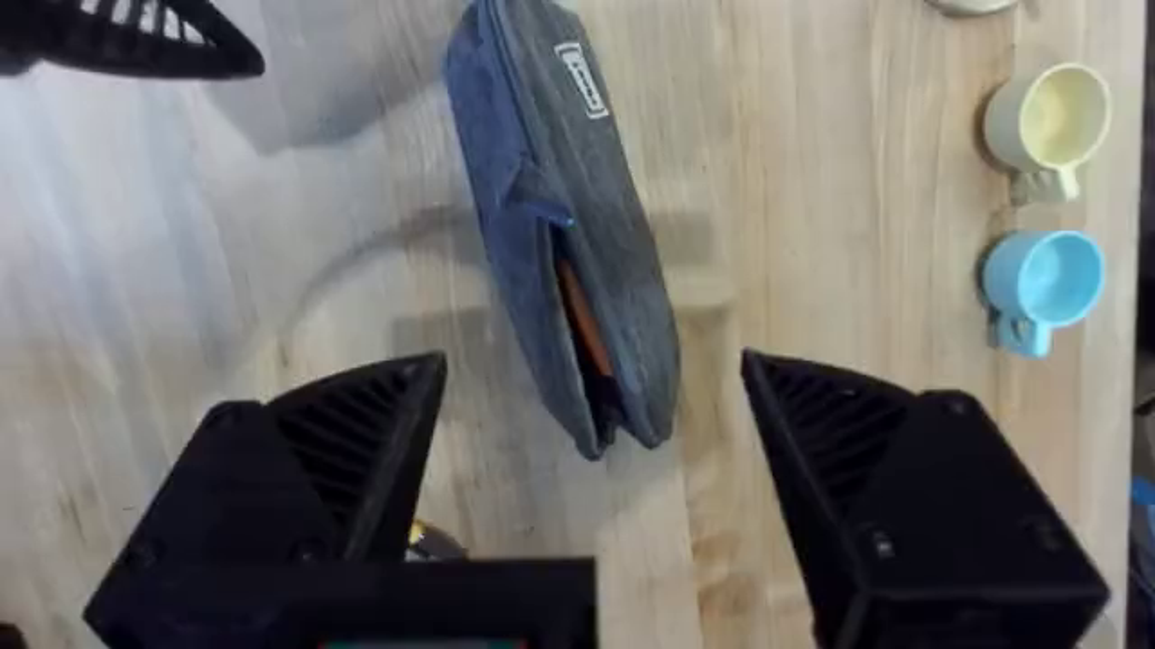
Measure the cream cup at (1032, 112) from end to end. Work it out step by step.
Actual span ≈ 6.3 cm
Endpoints: (992, 91), (1099, 146)
Span in pixels = sqrt((1099 - 992)^2 + (146 - 91)^2) = 120 px
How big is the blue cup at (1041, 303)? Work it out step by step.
Actual span ≈ 7.1 cm
Endpoints: (1041, 231), (1041, 356)
Span in pixels = 356 - 231 = 125 px
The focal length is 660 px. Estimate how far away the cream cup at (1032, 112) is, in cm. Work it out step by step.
Distance from the camera = focal length * actual span / span in pixels = 660 * 6.3 / 120 = 34.6 cm
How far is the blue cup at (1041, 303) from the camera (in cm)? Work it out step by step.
Distance from the camera = focal length * actual span / span in pixels = 660 * 7.1 / 125 = 37.5 cm
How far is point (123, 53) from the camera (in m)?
0.182
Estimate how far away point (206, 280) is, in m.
0.346
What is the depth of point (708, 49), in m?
0.361
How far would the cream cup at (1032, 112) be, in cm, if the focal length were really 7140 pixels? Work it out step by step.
Distance from the camera = focal length * actual span / span in pixels = 7140 * 6.3 / 120 = 374.9 cm
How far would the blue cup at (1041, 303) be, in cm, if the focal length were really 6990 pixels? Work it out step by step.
Distance from the camera = focal length * actual span / span in pixels = 6990 * 7.1 / 125 = 397.0 cm
